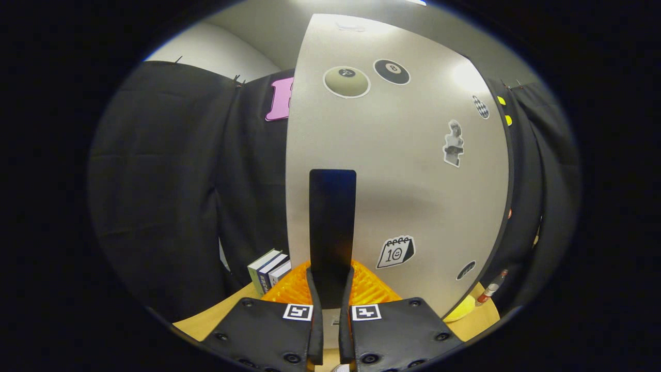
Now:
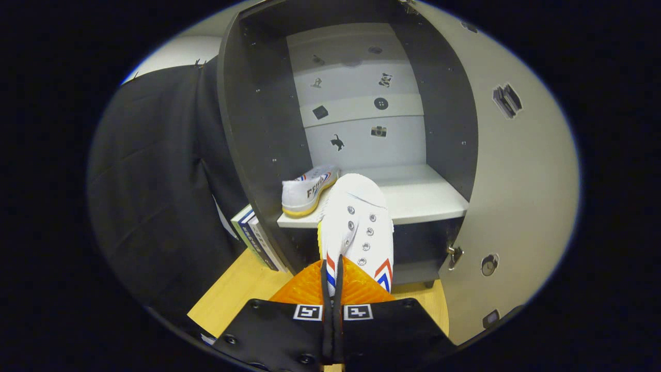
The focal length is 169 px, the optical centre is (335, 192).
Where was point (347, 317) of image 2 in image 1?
on the gripper
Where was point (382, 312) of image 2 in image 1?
on the gripper
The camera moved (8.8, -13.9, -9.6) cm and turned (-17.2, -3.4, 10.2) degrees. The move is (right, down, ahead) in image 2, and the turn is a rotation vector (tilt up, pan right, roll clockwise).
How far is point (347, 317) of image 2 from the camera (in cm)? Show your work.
In image 1: it moves with the camera, so can't triangulate
Estimated depth ≈ 5.8 cm
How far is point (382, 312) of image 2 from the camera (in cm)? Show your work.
In image 1: it moves with the camera, so can't triangulate
Estimated depth ≈ 5.9 cm
